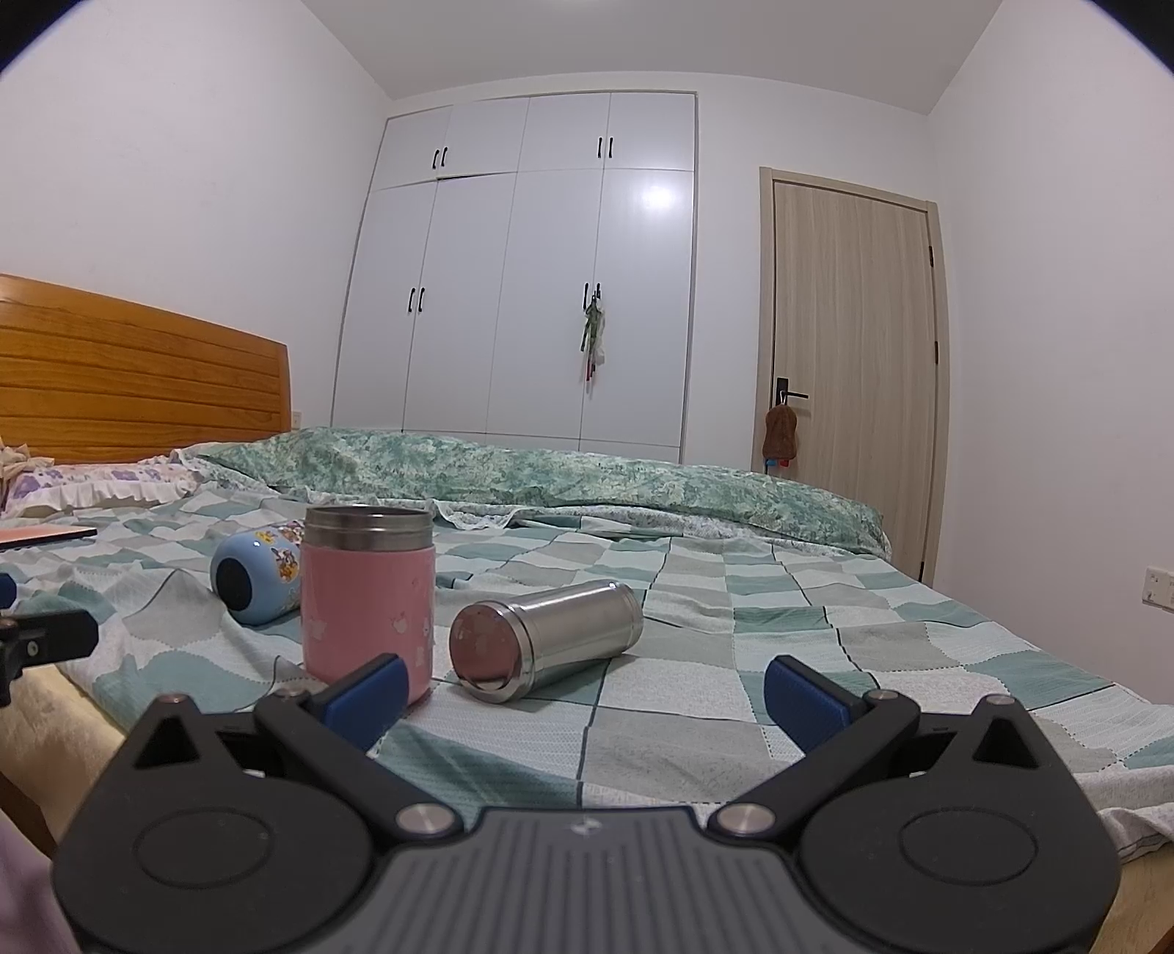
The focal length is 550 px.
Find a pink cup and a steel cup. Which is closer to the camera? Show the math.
Pink cup: pixel (367, 599), depth: about 27.5 cm
Steel cup: pixel (544, 639), depth: about 32.0 cm
Comparison: 27.5 < 32.0
Closer: pink cup
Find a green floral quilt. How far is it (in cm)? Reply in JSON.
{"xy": [588, 478], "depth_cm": 116.7}
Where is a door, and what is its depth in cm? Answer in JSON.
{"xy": [850, 331], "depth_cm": 208.5}
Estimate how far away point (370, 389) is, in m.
2.440
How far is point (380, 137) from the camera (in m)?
2.304
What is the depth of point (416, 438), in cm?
141.0
